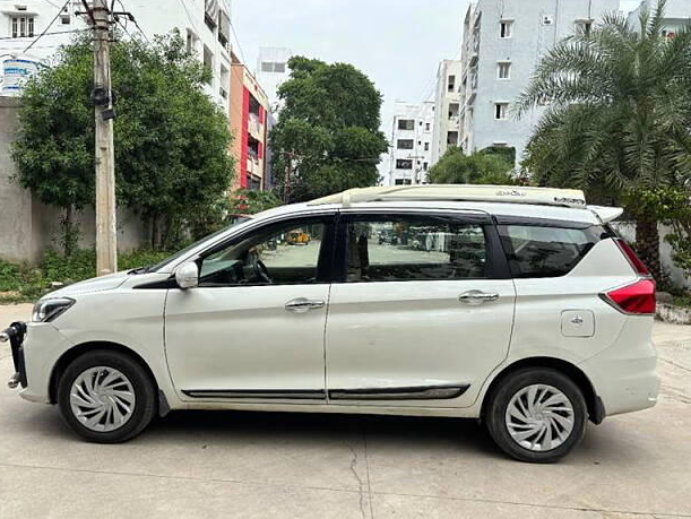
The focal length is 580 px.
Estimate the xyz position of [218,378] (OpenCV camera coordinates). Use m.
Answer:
(-0.89, 0.84, 4.08)

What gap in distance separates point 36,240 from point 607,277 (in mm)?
12033

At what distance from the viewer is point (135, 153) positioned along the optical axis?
13334 mm

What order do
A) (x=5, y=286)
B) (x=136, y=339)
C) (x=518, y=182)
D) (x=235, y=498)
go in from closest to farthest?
(x=235, y=498) → (x=136, y=339) → (x=5, y=286) → (x=518, y=182)

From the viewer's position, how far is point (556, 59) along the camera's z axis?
1241 centimetres

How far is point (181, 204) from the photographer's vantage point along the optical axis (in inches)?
644

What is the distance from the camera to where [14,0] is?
29993 mm

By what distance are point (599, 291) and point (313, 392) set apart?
2092 millimetres

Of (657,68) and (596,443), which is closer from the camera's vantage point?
(596,443)

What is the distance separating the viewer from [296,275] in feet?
13.6

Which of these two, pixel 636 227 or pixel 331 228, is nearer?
pixel 331 228

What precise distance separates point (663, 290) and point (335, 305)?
10057mm

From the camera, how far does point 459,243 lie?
4129 mm

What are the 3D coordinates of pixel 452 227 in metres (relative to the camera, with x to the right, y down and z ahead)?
(0.78, -0.23, 4.16)

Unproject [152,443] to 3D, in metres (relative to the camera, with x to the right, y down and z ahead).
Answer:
(-1.41, 1.34, 4.21)

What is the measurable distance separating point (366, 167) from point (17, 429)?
41.1m

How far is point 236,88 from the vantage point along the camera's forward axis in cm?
3746

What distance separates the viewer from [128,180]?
13.6 m

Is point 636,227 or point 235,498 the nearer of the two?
point 235,498

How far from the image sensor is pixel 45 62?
19433 millimetres

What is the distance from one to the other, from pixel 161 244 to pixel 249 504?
1675cm

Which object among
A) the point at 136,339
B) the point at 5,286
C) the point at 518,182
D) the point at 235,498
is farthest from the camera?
the point at 518,182

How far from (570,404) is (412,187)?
191cm
